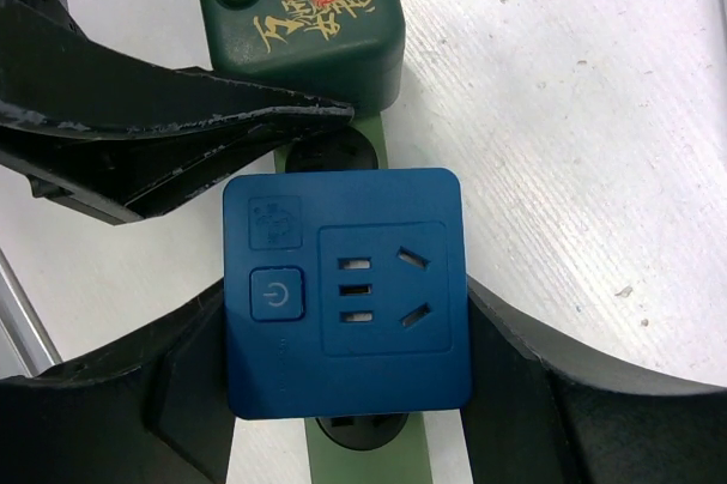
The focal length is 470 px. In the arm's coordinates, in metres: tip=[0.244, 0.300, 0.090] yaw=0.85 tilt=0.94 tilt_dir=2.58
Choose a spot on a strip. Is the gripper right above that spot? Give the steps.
Strip: at (374, 473)
Going straight down, the gripper lands at: (348, 281)
Error right in the image ~ 0.007 m
Error up in the image ~ -0.063 m
Image right, in the arm's axes = (cos(yaw), sin(yaw)) = (cos(0.85), sin(0.85)) = (0.660, 0.751)
Image up, in the arm's axes = (-sin(yaw), cos(yaw)) = (-0.751, 0.660)
Move = error right * image right + error up * image up = 0.007 * (0.660, 0.751) + (-0.063) * (-0.751, 0.660) = (0.052, -0.036) m
Target = tip + move = (0.244, 0.300) + (0.052, -0.036) = (0.296, 0.264) m
Distance to move = sqrt(0.052**2 + (-0.036)**2) = 0.063 m
Lined up (within 0.02 m)? 0.063 >= 0.02, so no
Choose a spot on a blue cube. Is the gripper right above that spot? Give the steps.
Blue cube: at (347, 289)
Going straight down, the gripper lands at: (348, 281)
Error right in the image ~ 0.009 m
Error up in the image ~ 0.001 m
Image right, in the arm's axes = (cos(yaw), sin(yaw)) = (cos(0.85), sin(0.85)) = (0.660, 0.751)
Image up, in the arm's axes = (-sin(yaw), cos(yaw)) = (-0.751, 0.660)
Move = error right * image right + error up * image up = 0.009 * (0.660, 0.751) + 0.001 * (-0.751, 0.660) = (0.005, 0.007) m
Target = tip + move = (0.244, 0.300) + (0.005, 0.007) = (0.249, 0.307) m
Distance to move = sqrt(0.005**2 + 0.007**2) = 0.009 m
Lined up (within 0.02 m)? 0.009 < 0.02, so yes
